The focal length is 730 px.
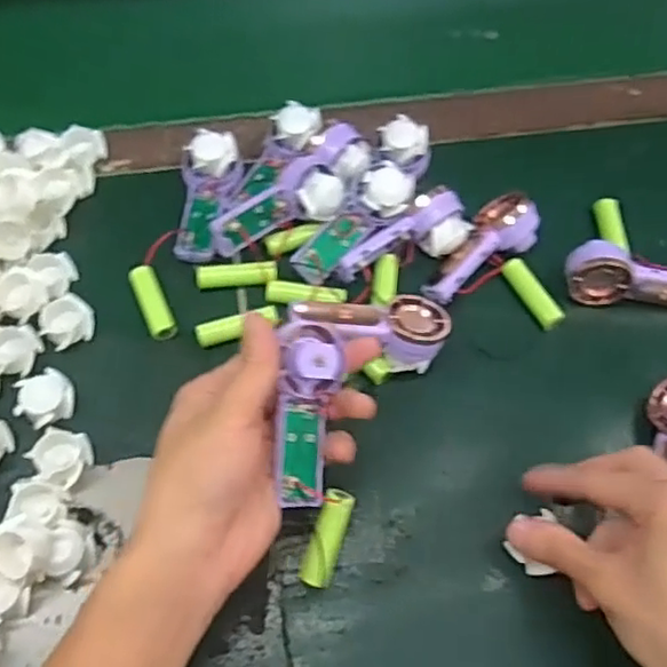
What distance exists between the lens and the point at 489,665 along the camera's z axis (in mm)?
376

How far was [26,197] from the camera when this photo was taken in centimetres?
44.8

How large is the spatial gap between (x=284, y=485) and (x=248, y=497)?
1.14 inches

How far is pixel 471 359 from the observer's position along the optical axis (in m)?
0.448

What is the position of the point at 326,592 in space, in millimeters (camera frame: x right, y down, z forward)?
(-4, 138, 388)

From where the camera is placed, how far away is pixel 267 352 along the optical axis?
351 millimetres

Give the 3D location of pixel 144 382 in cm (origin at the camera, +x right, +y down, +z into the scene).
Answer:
(-11.1, 2.9, 42.6)

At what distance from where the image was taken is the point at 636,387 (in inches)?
18.19

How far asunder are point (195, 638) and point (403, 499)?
14.0 cm

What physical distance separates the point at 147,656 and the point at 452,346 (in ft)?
0.799

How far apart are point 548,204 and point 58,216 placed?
0.344m

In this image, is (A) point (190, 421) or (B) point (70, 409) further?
(B) point (70, 409)

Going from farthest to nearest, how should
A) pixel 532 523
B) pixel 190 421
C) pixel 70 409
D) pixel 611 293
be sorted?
pixel 611 293 > pixel 70 409 > pixel 532 523 > pixel 190 421

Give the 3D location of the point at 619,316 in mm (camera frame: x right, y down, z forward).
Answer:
(190, -11, 486)

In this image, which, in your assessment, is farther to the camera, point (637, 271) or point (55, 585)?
point (637, 271)

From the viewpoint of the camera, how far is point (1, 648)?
36.5 centimetres

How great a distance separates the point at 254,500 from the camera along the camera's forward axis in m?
0.347

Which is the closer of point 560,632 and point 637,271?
point 560,632

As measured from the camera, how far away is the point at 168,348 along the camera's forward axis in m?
0.443

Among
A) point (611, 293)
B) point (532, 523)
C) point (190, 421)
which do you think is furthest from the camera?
point (611, 293)

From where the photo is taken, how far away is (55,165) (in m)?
0.477

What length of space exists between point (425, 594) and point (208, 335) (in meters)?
0.194

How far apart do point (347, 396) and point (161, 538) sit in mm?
112
